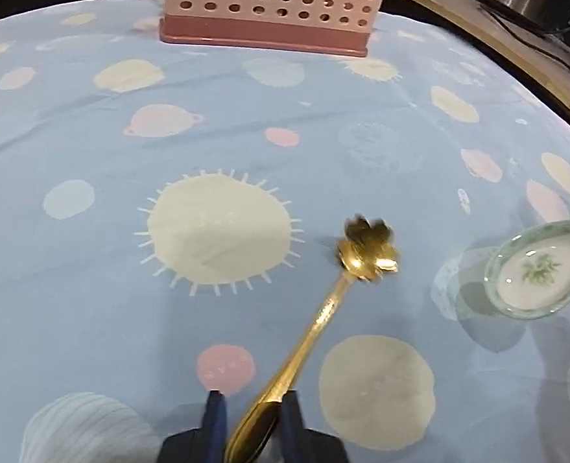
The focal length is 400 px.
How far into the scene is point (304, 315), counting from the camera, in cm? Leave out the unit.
14.9
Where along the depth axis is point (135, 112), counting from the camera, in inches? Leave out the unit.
8.4
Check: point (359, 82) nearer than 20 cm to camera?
No.
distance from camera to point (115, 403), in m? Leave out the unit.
0.112
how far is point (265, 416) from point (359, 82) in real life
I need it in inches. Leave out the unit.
10.3
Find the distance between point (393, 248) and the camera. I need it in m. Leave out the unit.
0.178
